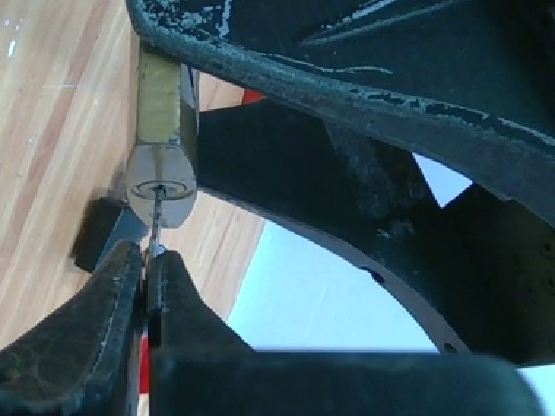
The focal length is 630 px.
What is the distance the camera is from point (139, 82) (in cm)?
12.7

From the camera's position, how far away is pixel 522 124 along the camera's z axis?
124 millimetres

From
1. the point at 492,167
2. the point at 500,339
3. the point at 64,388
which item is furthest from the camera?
the point at 500,339

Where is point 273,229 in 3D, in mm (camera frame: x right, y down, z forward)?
(-7, 26, 771)

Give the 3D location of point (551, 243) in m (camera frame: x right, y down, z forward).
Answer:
(0.063, 0.008, 0.159)

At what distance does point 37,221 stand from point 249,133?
0.209m

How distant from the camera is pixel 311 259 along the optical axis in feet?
2.475

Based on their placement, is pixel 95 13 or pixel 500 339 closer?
pixel 500 339

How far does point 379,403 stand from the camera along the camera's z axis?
1.36 inches

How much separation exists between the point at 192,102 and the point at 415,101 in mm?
47

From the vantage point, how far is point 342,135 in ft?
0.652

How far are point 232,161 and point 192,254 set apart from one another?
1.318 feet

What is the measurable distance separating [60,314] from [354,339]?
65.8 centimetres

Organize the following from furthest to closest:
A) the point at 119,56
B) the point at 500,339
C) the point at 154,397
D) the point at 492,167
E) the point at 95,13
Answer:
the point at 119,56 → the point at 95,13 → the point at 500,339 → the point at 492,167 → the point at 154,397

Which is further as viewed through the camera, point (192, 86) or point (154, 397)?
point (192, 86)

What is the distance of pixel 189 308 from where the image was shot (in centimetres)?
10.0

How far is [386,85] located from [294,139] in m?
0.074

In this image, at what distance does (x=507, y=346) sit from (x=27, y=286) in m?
0.278

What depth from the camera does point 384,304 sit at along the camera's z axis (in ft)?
2.387

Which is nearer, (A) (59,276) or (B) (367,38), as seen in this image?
(B) (367,38)

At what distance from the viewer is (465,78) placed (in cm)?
12.6

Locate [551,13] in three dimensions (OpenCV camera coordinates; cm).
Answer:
(5.0, -3.6, 12.3)

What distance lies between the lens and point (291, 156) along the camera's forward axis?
19.4cm
